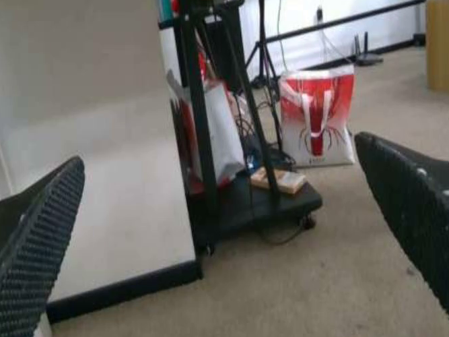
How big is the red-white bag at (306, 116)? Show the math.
Actual size ≈ 26.6 cm
Edge pixels: (281, 118), (348, 114)
Apparent size = √((348 − 281)² + (118 − 114)²) = 67 px
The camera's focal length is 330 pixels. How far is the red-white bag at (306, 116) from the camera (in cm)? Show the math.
Depth = focal length × actual size / apparent size = 330 × 26.6 / 67 = 131.0 cm
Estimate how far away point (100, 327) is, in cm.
89.9
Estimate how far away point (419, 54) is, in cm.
281.8
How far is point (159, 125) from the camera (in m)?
0.88
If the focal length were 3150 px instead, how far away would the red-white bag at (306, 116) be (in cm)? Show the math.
Depth = focal length × actual size / apparent size = 3150 × 26.6 / 67 = 1250.6 cm
